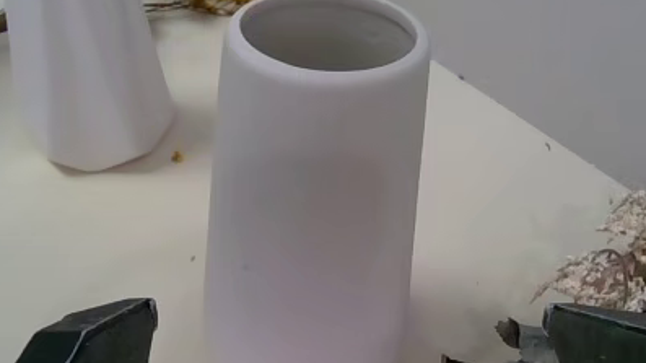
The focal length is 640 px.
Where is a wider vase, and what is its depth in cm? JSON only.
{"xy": [311, 209], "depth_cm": 18.3}
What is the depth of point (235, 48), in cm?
17.4
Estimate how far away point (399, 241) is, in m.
0.205
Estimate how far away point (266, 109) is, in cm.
17.2
